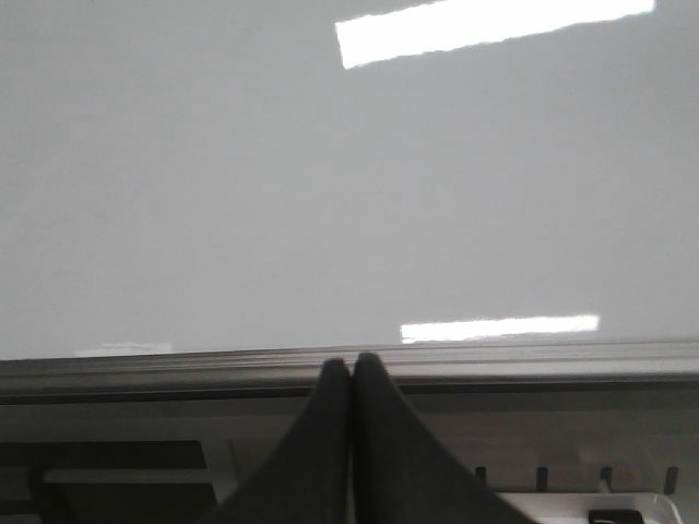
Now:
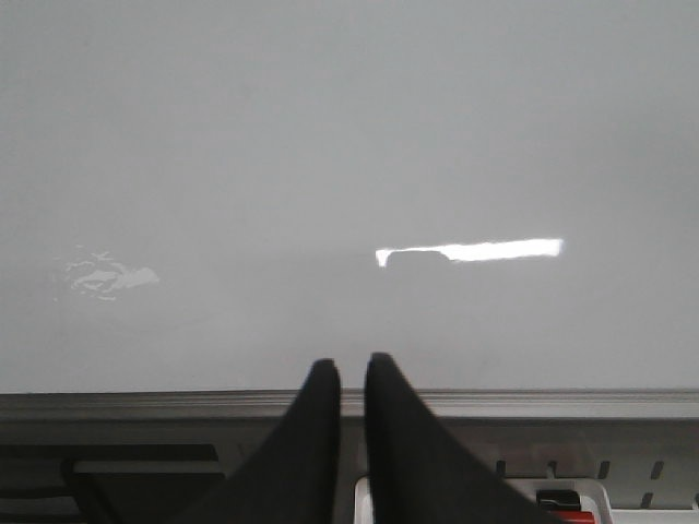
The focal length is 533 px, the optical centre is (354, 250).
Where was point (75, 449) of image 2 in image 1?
[46, 451]
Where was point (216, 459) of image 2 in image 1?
[204, 465]
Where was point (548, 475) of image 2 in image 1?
[602, 489]
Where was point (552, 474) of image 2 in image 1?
[606, 487]
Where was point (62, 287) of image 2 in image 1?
[43, 240]
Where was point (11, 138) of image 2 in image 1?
[9, 88]
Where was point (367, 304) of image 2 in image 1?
[377, 247]
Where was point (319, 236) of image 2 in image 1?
[324, 175]
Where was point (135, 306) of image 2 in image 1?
[119, 257]
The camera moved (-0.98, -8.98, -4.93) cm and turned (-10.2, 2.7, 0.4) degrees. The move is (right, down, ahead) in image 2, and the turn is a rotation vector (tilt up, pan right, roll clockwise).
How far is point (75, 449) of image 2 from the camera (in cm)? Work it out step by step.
In image 1: (46, 451)
Lens distortion: small
With the camera's turn undone = (46, 451) rotated by (10.2, -2.7, -0.4) degrees = (29, 355)
Shift in y = 355 - 449 = -94 px
Pixels from centre = 355 - 250 = 105 px
Depth = (focal length * move down - pixels from centre * move ahead) / shift = (533 * (-8.98) - 105 * (-4.93)) / (-94) = (-4786.34 - (-517.65)) / (-94) = -4268.69 / (-94) = 45.4 cm
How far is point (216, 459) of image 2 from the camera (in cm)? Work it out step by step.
In image 1: (204, 465)
Lens distortion: small
With the camera's turn undone = (204, 465) rotated by (10.2, -2.7, -0.4) degrees = (186, 364)
Shift in y = 364 - 459 = -95 px
Pixels from centre = 364 - 250 = 114 px
Depth = (focal length * move down - pixels from centre * move ahead) / shift = (533 * (-8.98) - 114 * (-4.93)) / (-95) = (-4786.34 - (-562.02)) / (-95) = -4224.32 / (-95) = 44.5 cm
